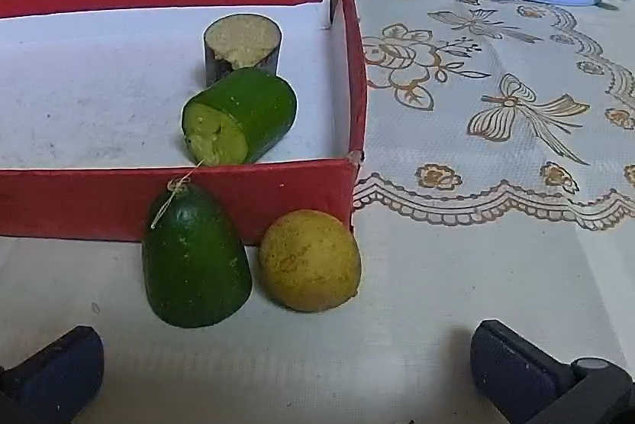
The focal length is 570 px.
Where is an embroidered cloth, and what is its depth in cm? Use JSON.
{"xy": [561, 115], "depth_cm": 25.5}
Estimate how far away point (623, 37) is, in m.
0.348
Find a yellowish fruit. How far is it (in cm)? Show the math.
Position in the image: (311, 262)
Edges: (258, 261), (361, 261)
Apparent size = 361 - 258 = 103 px
True size ≈ 2.9 cm
Distance from the camera = focal length · true size / apparent size = 570 · 2.9 / 103 = 16.0 cm
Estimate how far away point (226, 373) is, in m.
0.148
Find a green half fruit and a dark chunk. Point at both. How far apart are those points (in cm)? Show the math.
Green half fruit: at (196, 268), depth ≈ 15.0 cm
Dark chunk: at (242, 46), depth ≈ 24.1 cm
Offset in the image plane ≈ 8.4 cm
Depth offset = 24.1 - 15.0 = 9.1 cm
Total distance = √(offset in the image plane² + depth offset²) = √(8.4² + 9.1²) = 12.4 cm
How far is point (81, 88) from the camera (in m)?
0.277
